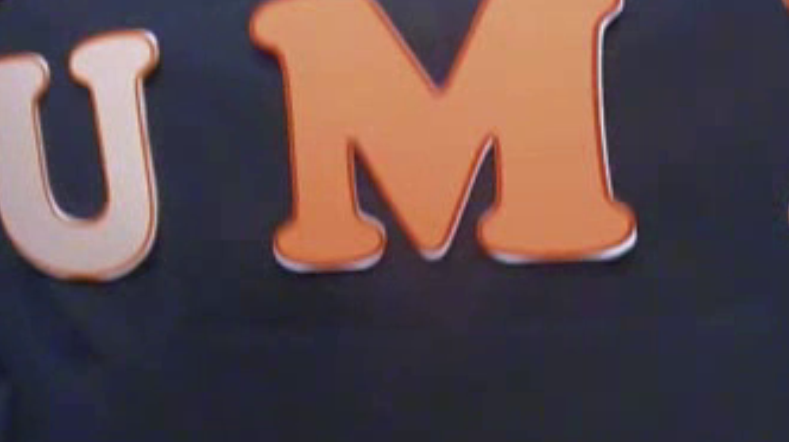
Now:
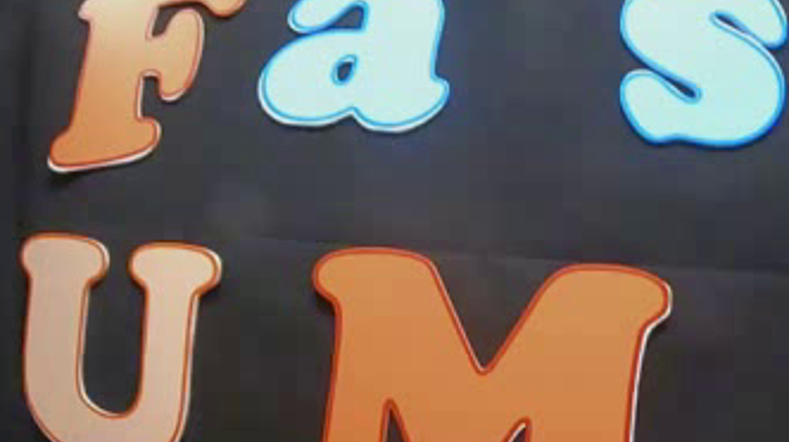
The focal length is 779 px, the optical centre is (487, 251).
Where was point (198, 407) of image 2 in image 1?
[166, 191]
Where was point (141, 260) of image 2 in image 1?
[79, 59]
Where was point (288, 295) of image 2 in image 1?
[229, 56]
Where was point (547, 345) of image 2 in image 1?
[500, 55]
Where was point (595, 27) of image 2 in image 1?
out of view
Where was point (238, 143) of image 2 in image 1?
out of view
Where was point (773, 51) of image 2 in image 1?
out of view
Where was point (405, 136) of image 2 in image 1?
out of view
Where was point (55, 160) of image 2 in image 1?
out of view
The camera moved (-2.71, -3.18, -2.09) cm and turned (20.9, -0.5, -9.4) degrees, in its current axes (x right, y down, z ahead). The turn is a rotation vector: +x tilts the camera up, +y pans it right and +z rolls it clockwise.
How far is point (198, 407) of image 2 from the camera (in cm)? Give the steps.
Same point in image 1: (166, 191)
Lens distortion: too large to triangulate
Depth by eye: about 80.9 cm
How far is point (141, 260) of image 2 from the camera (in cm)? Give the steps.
Same point in image 1: (79, 59)
Lens distortion: too large to triangulate
Depth by eye: about 84.8 cm
